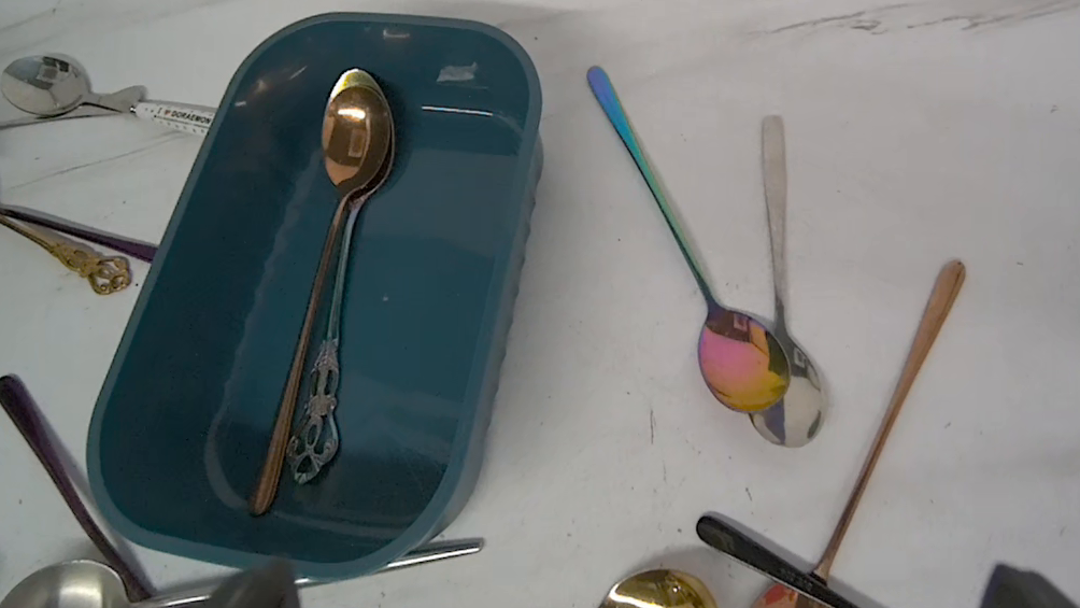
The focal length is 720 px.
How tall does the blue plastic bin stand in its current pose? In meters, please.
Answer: 0.065 m
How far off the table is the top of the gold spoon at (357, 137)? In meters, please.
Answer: 0.038 m
